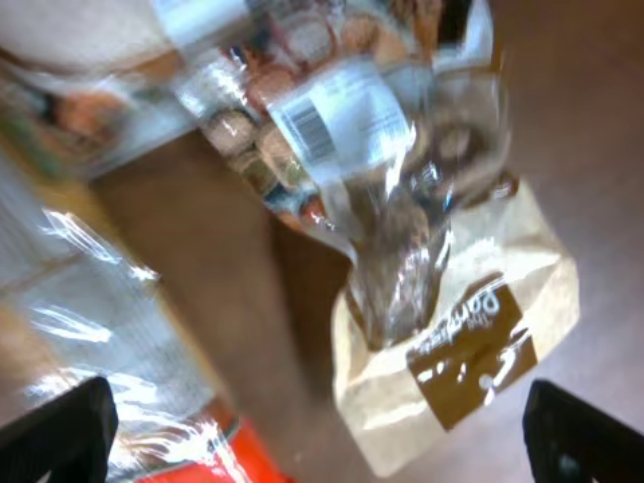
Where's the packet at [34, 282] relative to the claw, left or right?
left
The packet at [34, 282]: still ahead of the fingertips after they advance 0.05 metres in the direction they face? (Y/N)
Y
